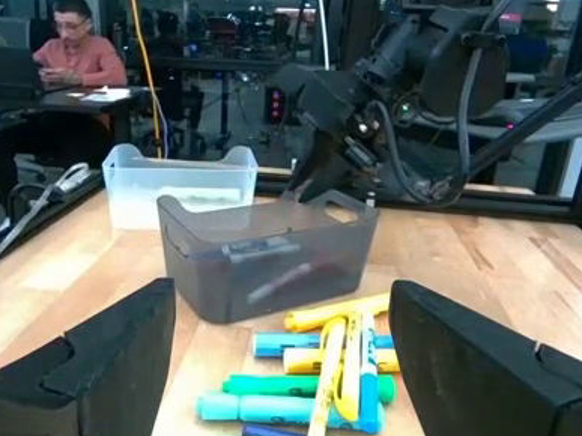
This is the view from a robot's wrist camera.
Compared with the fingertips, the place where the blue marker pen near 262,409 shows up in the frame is lower.
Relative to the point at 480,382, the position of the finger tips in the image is higher.
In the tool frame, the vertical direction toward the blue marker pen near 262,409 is down.
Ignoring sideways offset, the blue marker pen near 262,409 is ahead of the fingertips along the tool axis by 6.1 inches.
